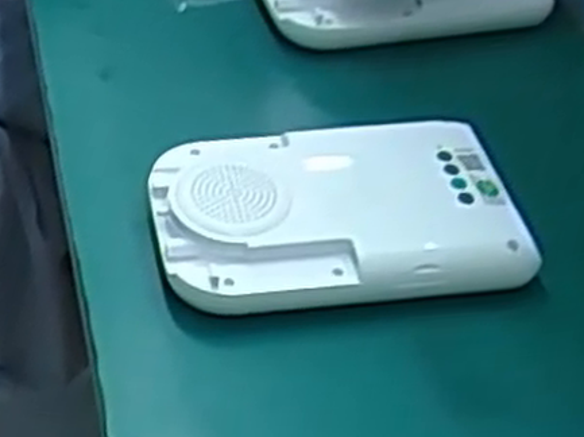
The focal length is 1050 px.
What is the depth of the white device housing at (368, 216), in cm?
44.7
